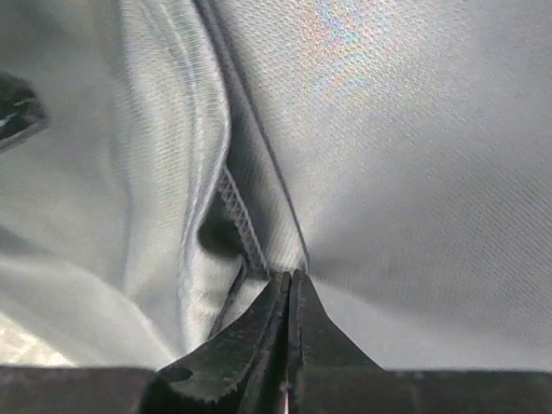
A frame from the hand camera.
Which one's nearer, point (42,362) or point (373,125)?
point (373,125)

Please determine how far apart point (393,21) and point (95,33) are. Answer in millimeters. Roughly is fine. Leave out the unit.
84

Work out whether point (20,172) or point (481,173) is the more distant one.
point (20,172)

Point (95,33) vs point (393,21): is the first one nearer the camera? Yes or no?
No.

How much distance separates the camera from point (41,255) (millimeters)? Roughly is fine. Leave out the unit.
201

